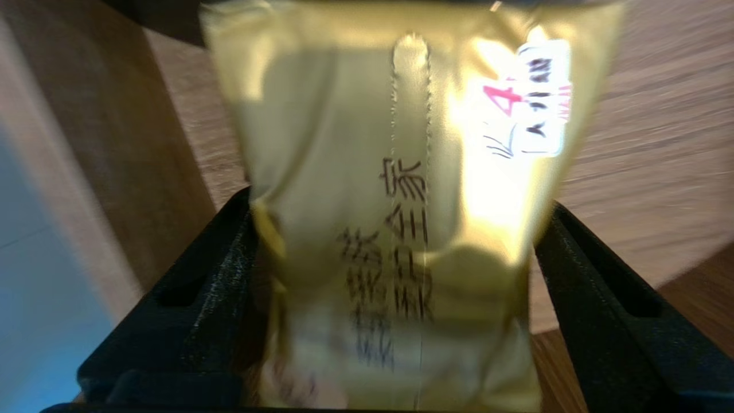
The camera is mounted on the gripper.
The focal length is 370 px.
distance camera to point <22, 19> (centimeters): 10.3
distance camera to point <106, 198> (centimeters): 11.5
d(point <88, 167>, point <88, 187>) (centimeters): 0.6
